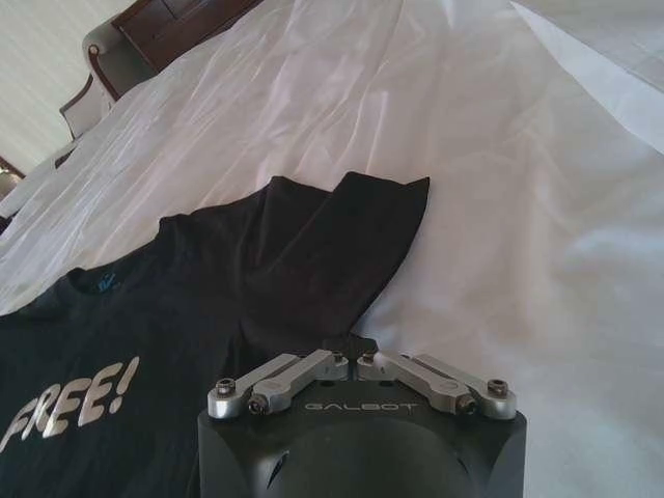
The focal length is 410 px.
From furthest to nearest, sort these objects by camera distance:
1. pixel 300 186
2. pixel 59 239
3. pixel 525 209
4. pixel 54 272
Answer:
1. pixel 59 239
2. pixel 54 272
3. pixel 300 186
4. pixel 525 209

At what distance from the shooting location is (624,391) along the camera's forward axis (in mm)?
161

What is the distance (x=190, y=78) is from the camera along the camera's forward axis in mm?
1088

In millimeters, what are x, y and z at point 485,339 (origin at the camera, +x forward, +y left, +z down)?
(206, -80, 45)

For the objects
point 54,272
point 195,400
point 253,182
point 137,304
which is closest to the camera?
point 195,400

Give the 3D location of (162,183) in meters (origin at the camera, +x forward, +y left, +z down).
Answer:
(0.637, 0.260, -0.108)

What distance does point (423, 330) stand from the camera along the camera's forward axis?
0.755ft

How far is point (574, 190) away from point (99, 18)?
3.822m

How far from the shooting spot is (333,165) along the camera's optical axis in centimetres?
38.1

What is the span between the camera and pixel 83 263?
59.1 centimetres

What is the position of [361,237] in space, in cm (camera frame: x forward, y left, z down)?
(29.5, -2.4, -1.1)

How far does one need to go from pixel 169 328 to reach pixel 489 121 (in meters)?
0.330

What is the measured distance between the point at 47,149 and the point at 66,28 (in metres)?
1.181

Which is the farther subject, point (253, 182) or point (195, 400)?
point (253, 182)

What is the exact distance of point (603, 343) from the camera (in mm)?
174

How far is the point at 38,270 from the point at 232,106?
1.410 ft

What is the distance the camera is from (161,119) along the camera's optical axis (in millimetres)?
931

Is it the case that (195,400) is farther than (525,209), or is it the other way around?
(195,400)

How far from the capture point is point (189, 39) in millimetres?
2763

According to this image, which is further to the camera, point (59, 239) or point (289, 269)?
point (59, 239)

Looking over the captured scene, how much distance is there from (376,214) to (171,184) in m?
0.421

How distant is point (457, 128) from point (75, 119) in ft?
13.223

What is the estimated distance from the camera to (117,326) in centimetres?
42.7
